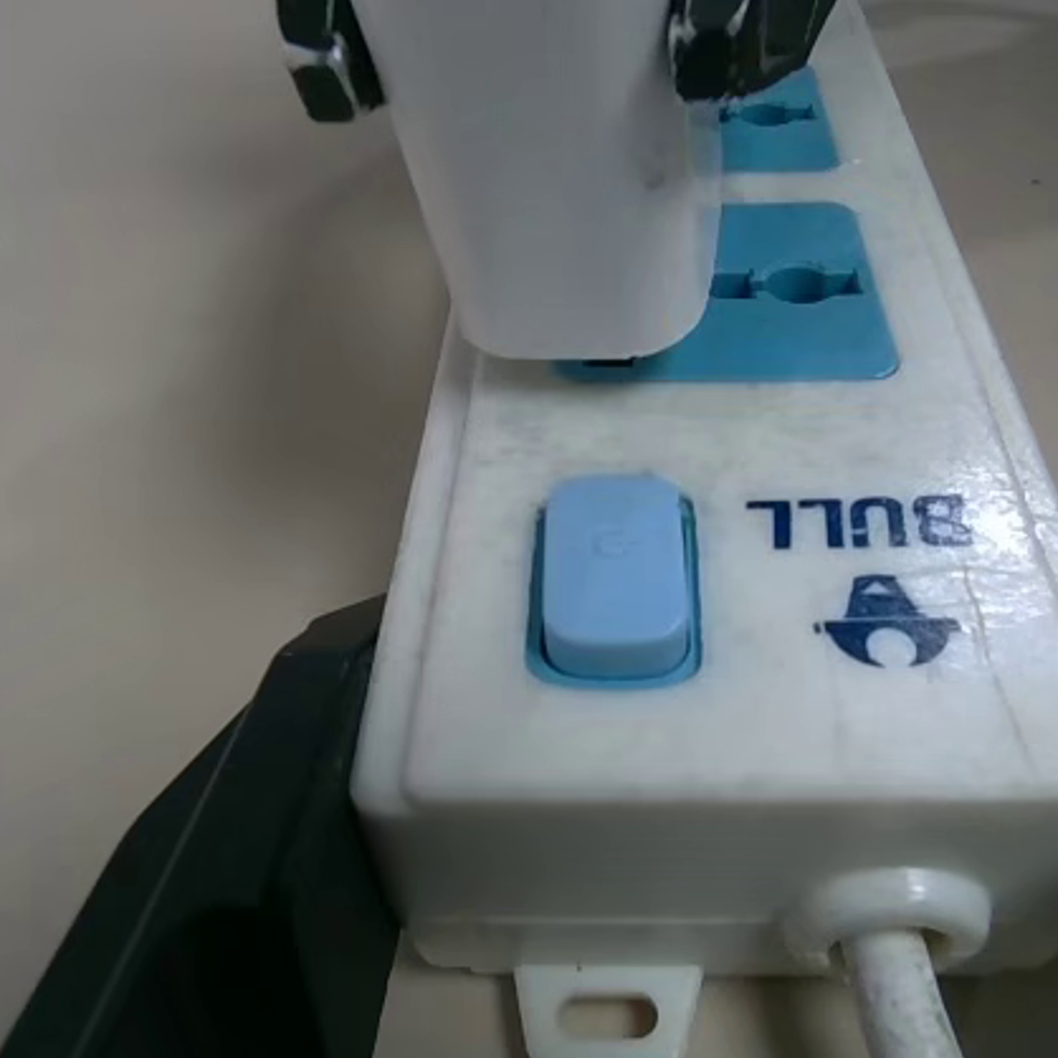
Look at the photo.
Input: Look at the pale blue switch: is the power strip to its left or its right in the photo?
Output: right
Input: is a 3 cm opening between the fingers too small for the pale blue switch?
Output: no
